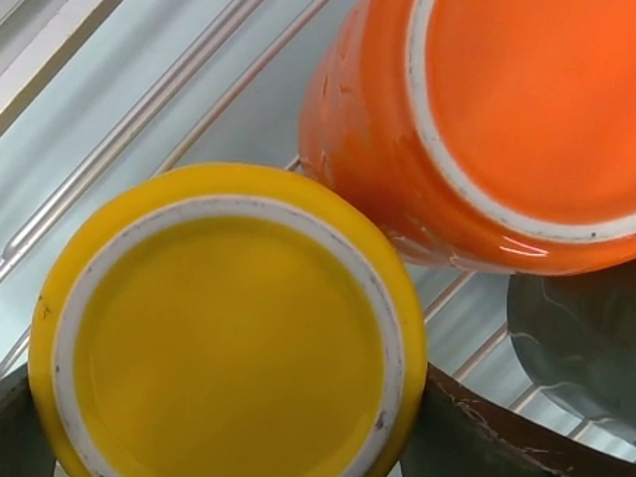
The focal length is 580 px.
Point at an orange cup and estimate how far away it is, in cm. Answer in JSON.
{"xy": [544, 88], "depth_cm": 10.5}
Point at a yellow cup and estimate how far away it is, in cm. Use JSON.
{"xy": [225, 361], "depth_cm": 11.7}
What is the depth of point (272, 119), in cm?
23.0
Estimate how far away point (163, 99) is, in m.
0.224
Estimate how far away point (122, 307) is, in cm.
11.5
